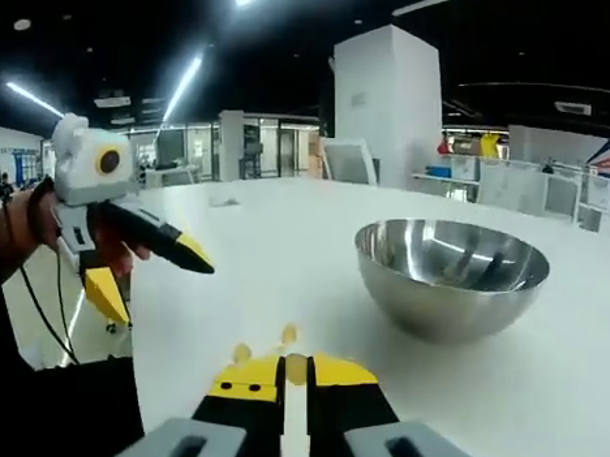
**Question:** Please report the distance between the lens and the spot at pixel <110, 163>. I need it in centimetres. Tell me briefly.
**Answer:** The spot at pixel <110, 163> lies at roughly 20.6 centimetres from the camera.

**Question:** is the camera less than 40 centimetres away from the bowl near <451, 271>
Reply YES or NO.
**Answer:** YES

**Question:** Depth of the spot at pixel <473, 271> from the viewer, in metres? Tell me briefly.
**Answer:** The spot at pixel <473, 271> has a depth from the camera of 0.256 metres.

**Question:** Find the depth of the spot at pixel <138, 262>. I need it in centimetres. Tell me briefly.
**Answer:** The camera is separated from the spot at pixel <138, 262> by 41.3 centimetres.

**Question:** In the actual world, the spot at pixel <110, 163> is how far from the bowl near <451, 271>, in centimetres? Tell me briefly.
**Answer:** The Euclidean distance from the spot at pixel <110, 163> to the bowl near <451, 271> measures 36.7 centimetres.

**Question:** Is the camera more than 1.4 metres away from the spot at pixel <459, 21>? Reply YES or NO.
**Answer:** YES

